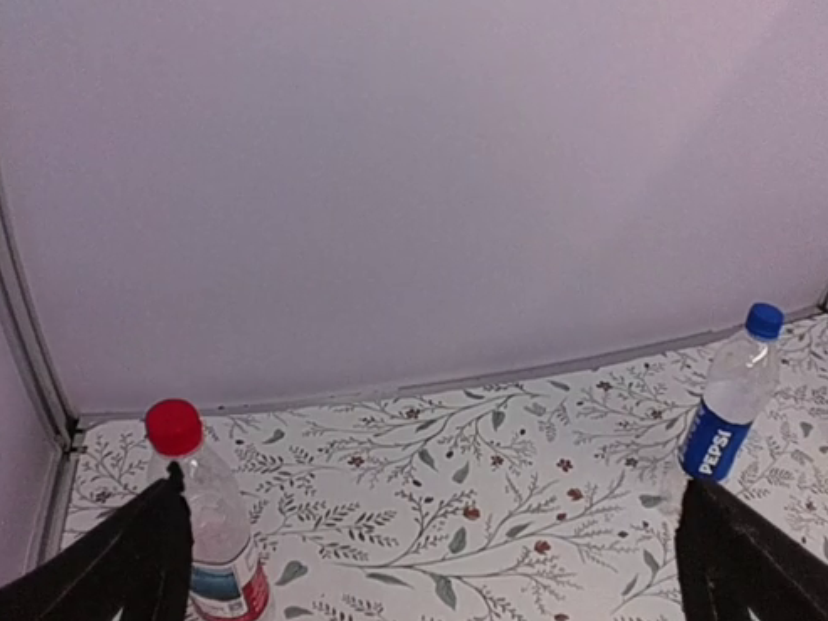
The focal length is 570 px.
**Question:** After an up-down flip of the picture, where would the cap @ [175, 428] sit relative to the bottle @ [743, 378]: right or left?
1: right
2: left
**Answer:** 2

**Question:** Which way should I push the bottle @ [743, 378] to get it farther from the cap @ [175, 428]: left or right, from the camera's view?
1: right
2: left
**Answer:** 1

